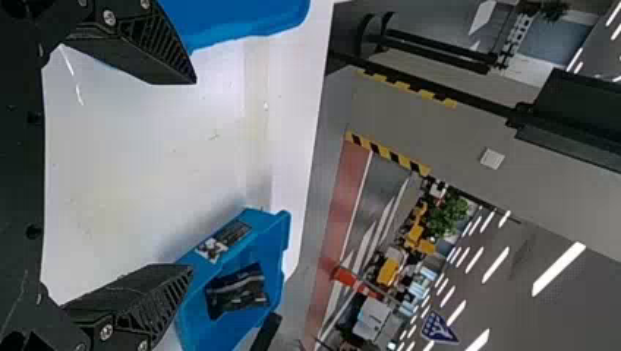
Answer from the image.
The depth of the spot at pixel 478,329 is 581.2 cm.
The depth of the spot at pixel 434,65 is 256.2 cm.
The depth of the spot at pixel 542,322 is 402.1 cm.
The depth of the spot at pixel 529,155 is 210.0 cm.
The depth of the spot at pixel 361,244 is 583.4 cm.
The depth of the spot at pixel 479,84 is 238.1 cm.
